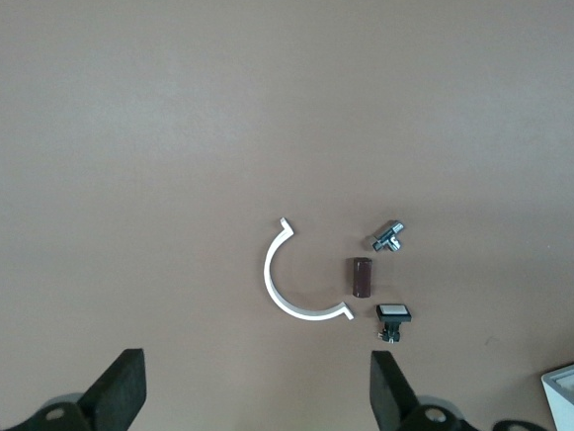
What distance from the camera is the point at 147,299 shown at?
25.51 inches

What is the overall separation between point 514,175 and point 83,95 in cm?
68.9

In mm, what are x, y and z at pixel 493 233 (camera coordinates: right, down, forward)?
(336, 30, 624)

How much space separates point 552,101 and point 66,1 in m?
0.75

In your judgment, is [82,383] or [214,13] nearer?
[214,13]

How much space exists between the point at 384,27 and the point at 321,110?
0.15m

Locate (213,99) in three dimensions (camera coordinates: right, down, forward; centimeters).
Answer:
(-11.3, -17.9, 59.6)

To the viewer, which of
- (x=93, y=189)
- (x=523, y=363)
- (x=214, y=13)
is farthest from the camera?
(x=523, y=363)

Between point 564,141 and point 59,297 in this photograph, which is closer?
point 564,141

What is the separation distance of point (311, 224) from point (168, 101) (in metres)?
0.30

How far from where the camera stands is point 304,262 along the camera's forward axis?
63.5 centimetres

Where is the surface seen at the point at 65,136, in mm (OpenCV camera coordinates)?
(-354, -125, 606)

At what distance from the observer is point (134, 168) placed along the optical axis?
61.3 cm

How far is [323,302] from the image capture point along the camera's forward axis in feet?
2.12

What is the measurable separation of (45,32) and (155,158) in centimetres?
24.7

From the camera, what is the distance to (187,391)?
0.68 meters

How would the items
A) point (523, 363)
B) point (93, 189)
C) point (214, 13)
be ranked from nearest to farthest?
1. point (214, 13)
2. point (93, 189)
3. point (523, 363)

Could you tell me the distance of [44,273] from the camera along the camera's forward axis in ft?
2.11

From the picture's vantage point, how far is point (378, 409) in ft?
0.44

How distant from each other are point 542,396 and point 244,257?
1.910 ft

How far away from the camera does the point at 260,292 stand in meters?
0.64

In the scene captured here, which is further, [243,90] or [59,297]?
[59,297]

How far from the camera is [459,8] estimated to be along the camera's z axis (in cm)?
57.1
